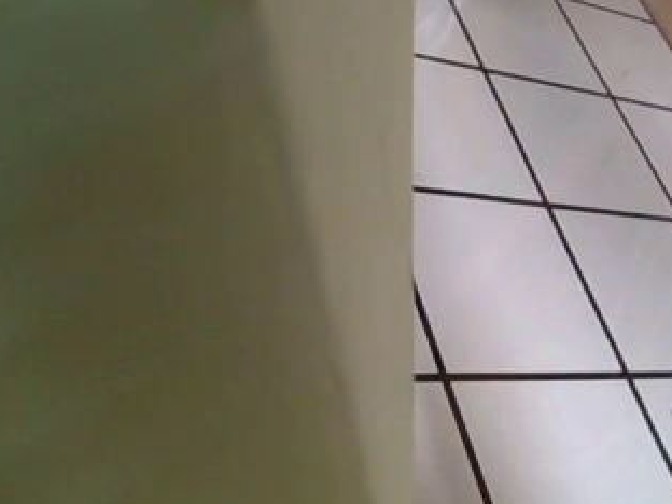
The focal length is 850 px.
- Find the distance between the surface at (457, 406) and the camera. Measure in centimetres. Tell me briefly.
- The estimated depth of the surface at (457, 406) from the camera is 32.2cm.
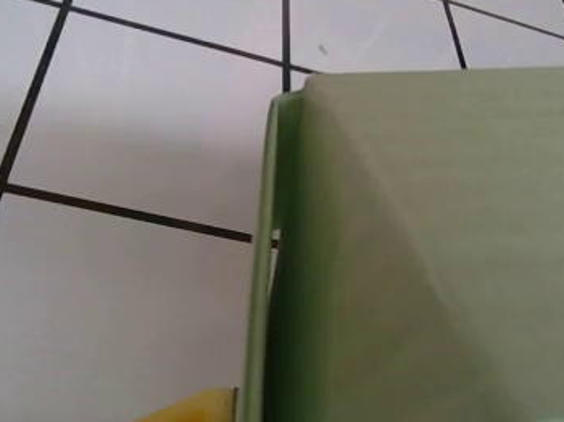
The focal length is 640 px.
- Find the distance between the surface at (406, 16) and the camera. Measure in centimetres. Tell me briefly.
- The estimated depth of the surface at (406, 16) from the camera is 35.1cm.
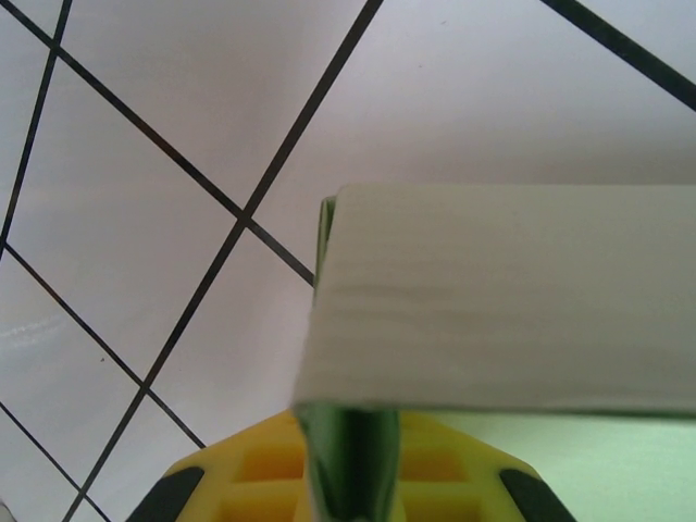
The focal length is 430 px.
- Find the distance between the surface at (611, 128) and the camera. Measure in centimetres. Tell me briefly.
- The estimated depth of the surface at (611, 128) from the camera is 10.1cm.
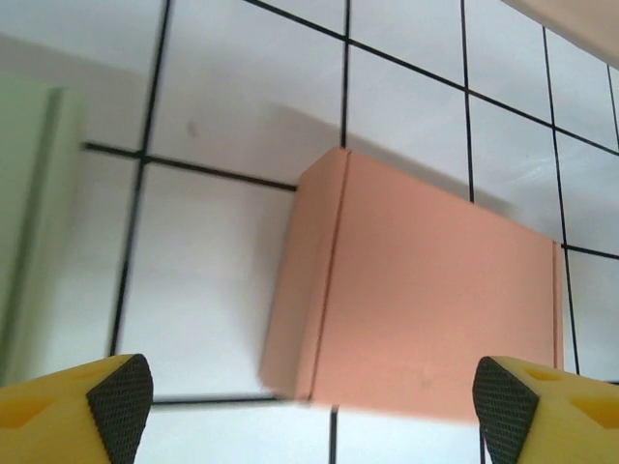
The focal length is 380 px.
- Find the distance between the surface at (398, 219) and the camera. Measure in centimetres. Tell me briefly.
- The estimated depth of the surface at (398, 219) from the camera is 16.8cm.
